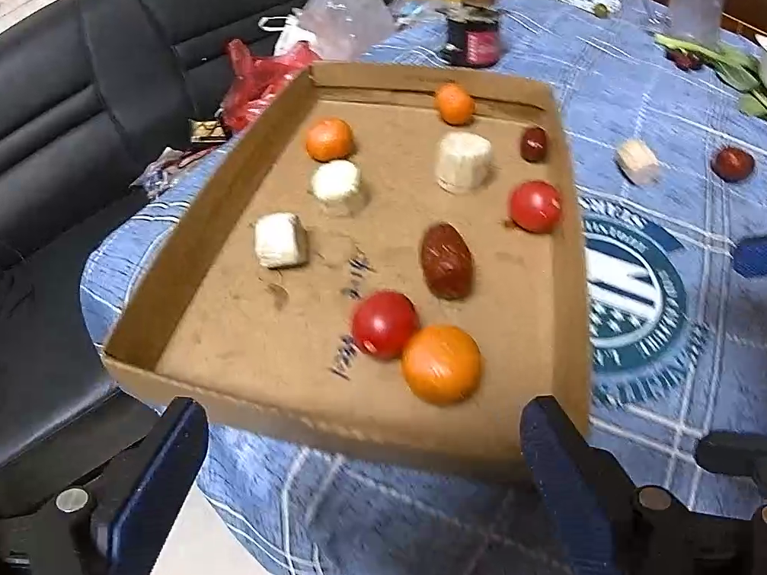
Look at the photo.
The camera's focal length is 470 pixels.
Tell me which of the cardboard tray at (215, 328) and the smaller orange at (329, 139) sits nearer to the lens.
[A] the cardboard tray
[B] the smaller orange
A
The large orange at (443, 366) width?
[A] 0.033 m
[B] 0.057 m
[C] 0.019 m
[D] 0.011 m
A
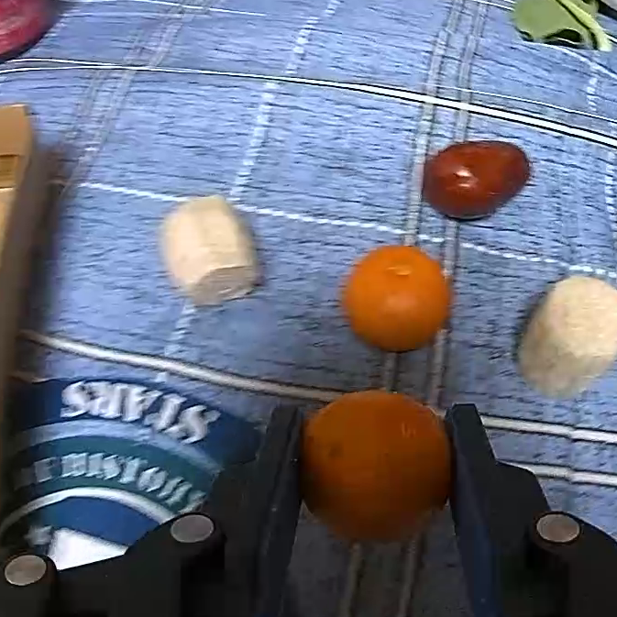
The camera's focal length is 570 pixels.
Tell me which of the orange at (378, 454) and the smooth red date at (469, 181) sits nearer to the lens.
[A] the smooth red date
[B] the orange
B
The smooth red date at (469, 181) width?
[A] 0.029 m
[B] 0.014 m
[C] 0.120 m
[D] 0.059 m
A
